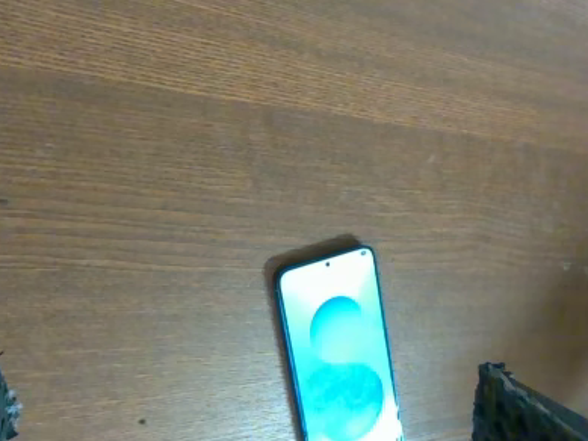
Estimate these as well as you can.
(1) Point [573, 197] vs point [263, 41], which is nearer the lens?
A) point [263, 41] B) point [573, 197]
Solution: A
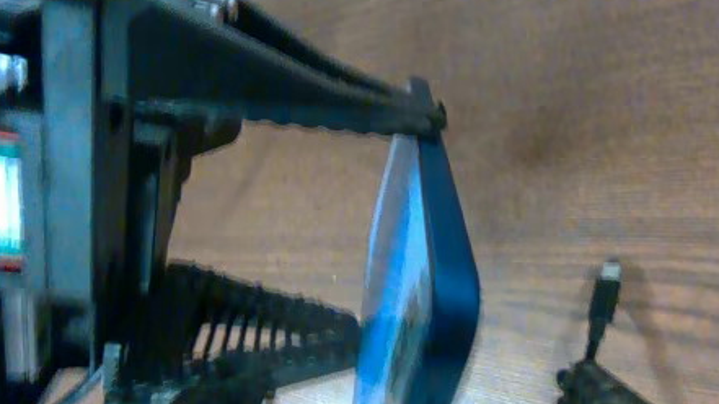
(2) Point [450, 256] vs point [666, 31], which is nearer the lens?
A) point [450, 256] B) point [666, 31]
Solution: A
